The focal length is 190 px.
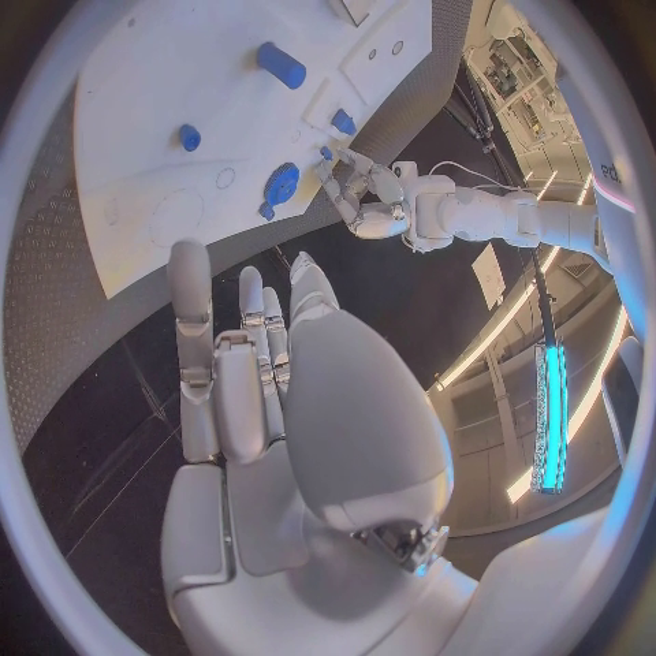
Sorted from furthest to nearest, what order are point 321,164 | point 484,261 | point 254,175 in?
point 484,261 → point 321,164 → point 254,175

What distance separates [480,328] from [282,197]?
129.8 cm

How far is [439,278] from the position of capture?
89.5 cm

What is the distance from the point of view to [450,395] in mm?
2446

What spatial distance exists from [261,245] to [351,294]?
2.161 ft

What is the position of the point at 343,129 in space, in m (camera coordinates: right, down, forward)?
(0.030, -0.217, 0.197)

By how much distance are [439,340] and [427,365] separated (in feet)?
0.46

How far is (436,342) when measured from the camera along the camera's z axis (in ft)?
3.18

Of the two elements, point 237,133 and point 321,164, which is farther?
point 321,164

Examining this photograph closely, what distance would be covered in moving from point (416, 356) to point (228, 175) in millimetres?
1095

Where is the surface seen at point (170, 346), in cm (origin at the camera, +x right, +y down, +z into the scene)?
(-58.4, 5.9, 57.5)

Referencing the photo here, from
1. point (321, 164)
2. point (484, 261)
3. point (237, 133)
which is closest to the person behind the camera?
point (237, 133)

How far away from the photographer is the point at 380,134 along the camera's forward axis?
33.5 cm

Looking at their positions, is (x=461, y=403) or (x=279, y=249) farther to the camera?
(x=461, y=403)

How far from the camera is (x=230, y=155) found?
0.14m

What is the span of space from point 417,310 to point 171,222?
1053 millimetres

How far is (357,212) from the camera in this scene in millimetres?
278

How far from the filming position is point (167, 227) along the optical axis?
0.466ft

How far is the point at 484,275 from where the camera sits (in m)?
0.88

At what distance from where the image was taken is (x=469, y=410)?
2.11 meters

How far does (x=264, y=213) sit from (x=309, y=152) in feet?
0.34

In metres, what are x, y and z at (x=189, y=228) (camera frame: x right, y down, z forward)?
(-0.153, -0.092, 0.172)

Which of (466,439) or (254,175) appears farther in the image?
(466,439)
